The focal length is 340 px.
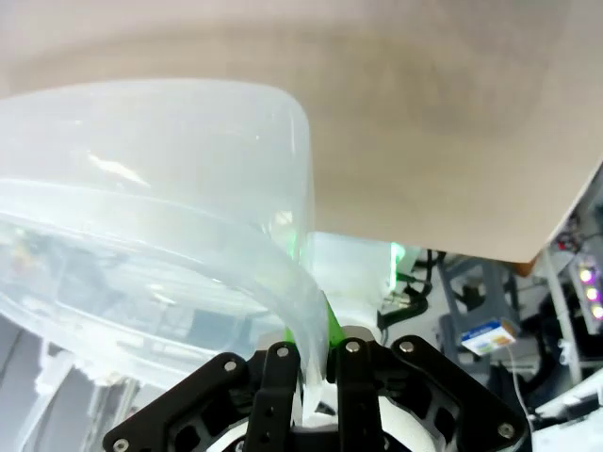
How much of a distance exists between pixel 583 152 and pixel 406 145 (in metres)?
0.165

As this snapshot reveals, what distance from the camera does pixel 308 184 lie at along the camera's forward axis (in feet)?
0.957

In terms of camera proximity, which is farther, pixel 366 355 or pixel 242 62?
pixel 242 62

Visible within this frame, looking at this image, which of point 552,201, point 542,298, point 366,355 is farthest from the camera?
point 542,298

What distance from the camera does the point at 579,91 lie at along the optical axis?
18.1 cm

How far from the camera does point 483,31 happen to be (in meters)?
0.173

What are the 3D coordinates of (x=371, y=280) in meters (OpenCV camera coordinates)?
(0.090, 0.061, 0.431)

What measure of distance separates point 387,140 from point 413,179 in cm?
4.4

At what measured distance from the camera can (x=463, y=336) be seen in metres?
1.343

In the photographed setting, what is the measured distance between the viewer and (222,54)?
0.216 meters

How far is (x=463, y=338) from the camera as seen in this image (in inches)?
52.55

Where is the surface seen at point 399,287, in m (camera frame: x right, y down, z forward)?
(0.154, 0.087, 0.518)

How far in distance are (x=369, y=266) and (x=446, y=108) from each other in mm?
256

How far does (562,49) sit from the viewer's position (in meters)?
0.163

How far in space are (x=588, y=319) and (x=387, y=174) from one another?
171.6cm

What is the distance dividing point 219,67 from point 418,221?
0.220 metres

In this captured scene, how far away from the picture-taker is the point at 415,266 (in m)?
0.559

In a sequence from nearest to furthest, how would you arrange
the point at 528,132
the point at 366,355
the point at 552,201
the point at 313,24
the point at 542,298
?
1. the point at 366,355
2. the point at 313,24
3. the point at 528,132
4. the point at 552,201
5. the point at 542,298

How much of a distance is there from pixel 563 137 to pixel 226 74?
273mm

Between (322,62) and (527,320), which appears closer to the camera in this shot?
(322,62)

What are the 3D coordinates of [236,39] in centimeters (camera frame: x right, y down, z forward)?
(-4.5, -13.3, 20.7)

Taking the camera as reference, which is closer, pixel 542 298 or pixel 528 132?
pixel 528 132

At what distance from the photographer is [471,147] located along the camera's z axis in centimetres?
24.2
